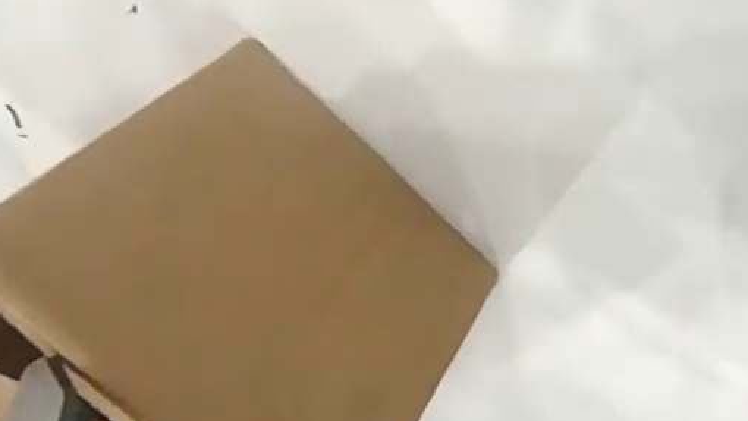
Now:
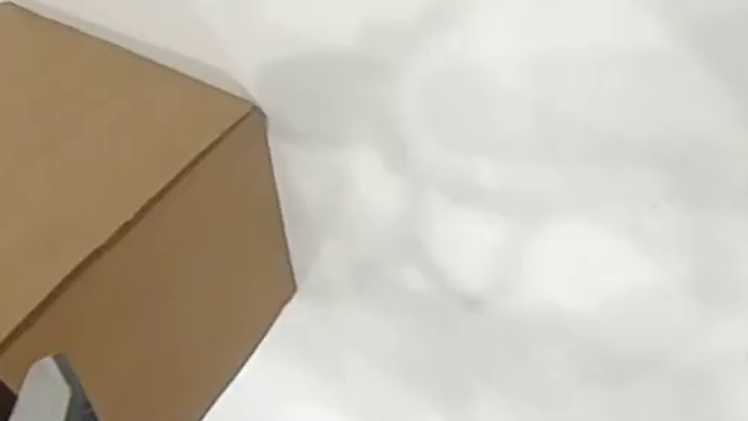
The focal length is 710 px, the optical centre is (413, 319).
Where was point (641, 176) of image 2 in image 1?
[712, 336]
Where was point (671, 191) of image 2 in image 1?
[737, 347]
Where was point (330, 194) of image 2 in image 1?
hidden
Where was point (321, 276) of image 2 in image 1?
hidden
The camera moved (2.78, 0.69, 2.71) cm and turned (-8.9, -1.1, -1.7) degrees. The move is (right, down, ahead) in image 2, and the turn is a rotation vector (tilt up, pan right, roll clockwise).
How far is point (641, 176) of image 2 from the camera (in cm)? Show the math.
In image 1: (712, 336)
Lens distortion: small
With the camera's turn undone = (712, 336) rotated by (8.9, 1.1, 1.7) degrees = (732, 234)
Disparity in x = 732 - 641 = 91 px
Pixels from centre = 732 - 413 = 319 px
Depth = (focal length * move right - pixels from centre * move ahead) / disparity = (710 * 2.78 - 319 * 2.71) / 91 = (1973.8 - 864.49) / 91 = 1109.31 / 91 = 12.2 cm
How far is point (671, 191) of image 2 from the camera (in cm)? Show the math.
In image 1: (737, 347)
Lens distortion: small
With the camera's turn undone = (737, 347) rotated by (8.9, 1.1, 1.7) degrees = (756, 246)
Disparity in x = 756 - 671 = 85 px
Pixels from centre = 756 - 413 = 343 px
Depth = (focal length * move right - pixels from centre * move ahead) / disparity = (710 * 2.78 - 343 * 2.71) / 85 = (1973.8 - 929.53) / 85 = 1044.27 / 85 = 12.3 cm
